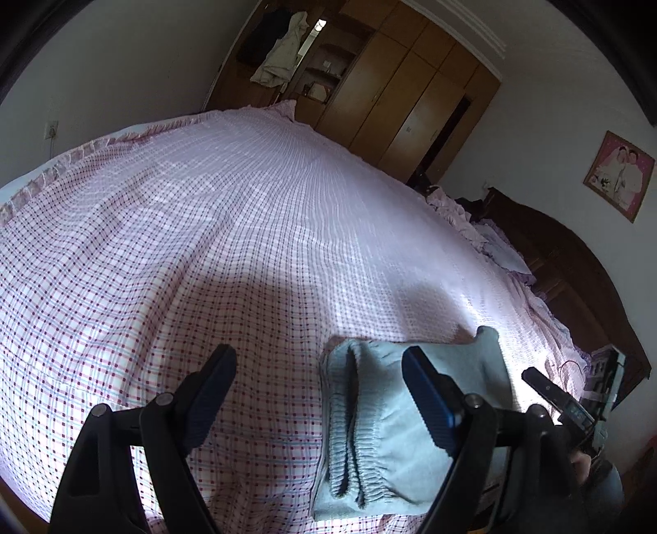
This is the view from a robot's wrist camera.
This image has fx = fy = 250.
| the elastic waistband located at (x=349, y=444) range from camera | 13.8cm |
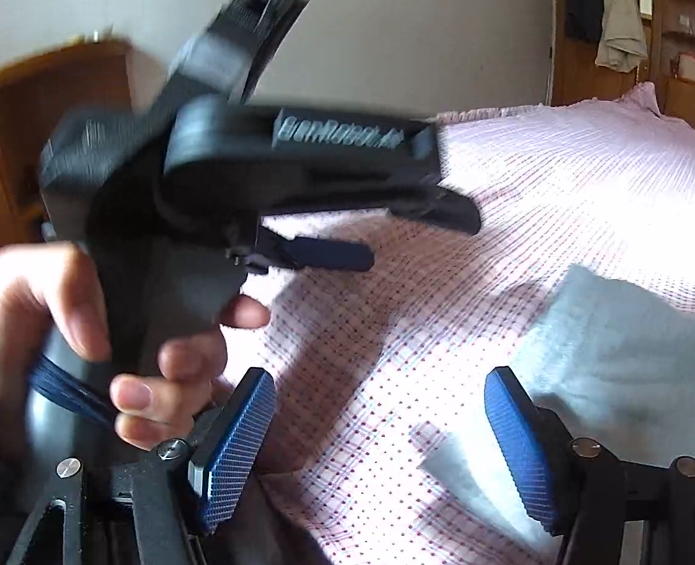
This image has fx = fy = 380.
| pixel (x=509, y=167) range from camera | 38.2cm |
